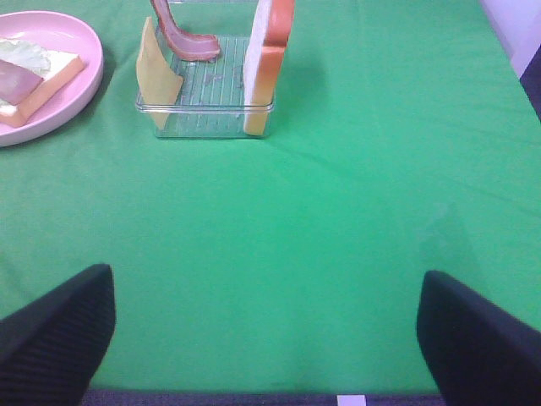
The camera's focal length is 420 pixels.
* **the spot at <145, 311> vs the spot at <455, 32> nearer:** The spot at <145, 311>.
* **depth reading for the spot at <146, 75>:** 0.414 m.
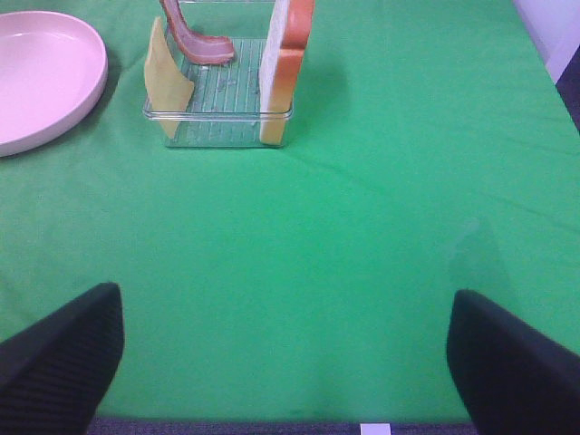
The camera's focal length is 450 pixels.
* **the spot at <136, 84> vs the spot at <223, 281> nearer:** The spot at <223, 281>.
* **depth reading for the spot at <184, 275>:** 0.357 m.
